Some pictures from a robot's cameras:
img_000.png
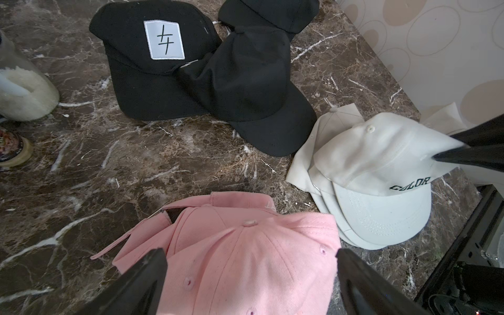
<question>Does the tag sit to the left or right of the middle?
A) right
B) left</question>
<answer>B</answer>
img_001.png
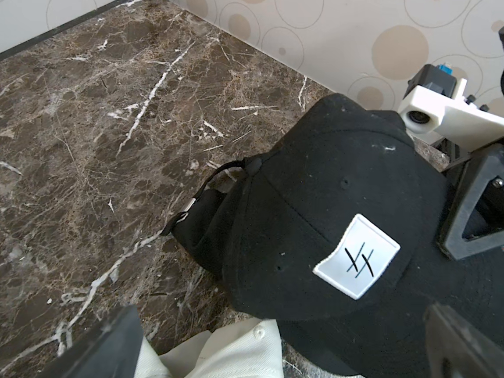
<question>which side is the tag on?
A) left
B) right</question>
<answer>B</answer>
